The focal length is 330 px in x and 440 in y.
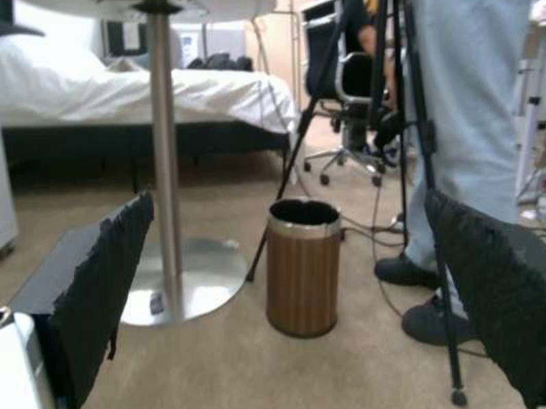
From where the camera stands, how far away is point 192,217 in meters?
1.708

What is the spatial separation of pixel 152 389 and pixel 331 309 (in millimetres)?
478

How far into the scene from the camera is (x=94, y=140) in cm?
204.8

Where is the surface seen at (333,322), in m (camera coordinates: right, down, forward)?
(0.168, 0.249, 0.938)

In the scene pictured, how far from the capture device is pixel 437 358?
0.841 m

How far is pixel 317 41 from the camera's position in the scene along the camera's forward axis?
82.52 inches

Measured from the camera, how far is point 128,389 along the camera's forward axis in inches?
30.11

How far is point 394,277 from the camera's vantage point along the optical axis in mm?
1143

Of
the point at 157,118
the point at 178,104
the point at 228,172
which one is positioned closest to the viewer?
the point at 157,118

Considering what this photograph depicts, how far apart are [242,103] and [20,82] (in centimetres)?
127.5

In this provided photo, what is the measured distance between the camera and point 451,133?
34.95 inches

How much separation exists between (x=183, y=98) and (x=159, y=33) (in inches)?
42.44

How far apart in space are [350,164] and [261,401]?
2.069 m

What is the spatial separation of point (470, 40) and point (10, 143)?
7.749ft

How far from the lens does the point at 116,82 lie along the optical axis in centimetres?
194.8

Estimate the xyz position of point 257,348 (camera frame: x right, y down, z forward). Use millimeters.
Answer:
(-41, 286, 877)

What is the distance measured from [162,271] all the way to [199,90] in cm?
107.9

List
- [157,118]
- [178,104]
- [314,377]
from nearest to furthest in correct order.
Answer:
1. [314,377]
2. [157,118]
3. [178,104]

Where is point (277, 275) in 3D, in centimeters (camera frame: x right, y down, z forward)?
(1.2, 14.3, 90.1)

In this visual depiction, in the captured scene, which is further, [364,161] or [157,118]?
[364,161]

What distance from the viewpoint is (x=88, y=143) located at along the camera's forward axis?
2044 millimetres

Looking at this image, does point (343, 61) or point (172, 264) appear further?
point (343, 61)
